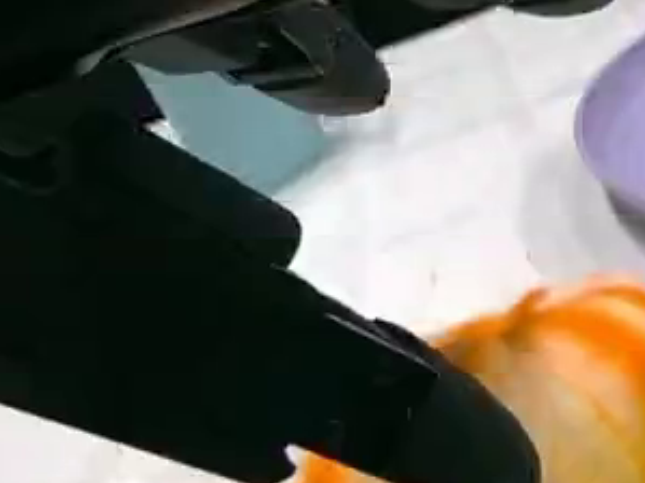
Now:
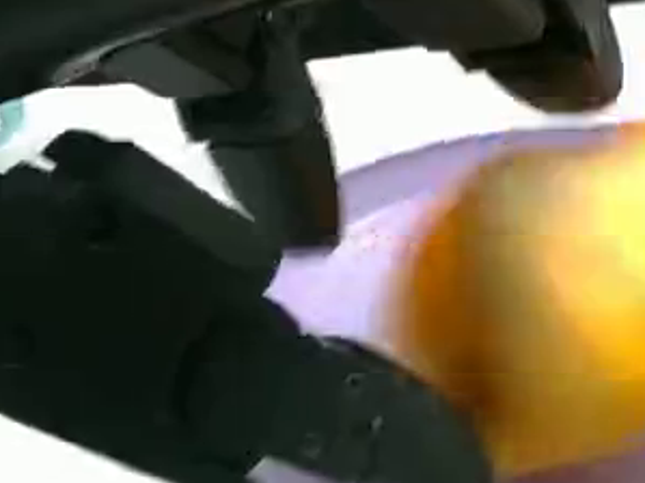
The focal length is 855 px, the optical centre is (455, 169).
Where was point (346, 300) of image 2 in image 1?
out of view
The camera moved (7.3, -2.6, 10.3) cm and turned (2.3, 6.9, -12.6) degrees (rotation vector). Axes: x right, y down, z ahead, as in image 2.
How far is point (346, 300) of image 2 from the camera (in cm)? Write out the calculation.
In image 1: out of view, so can't triangulate
Depth by eye ≈ 24.9 cm
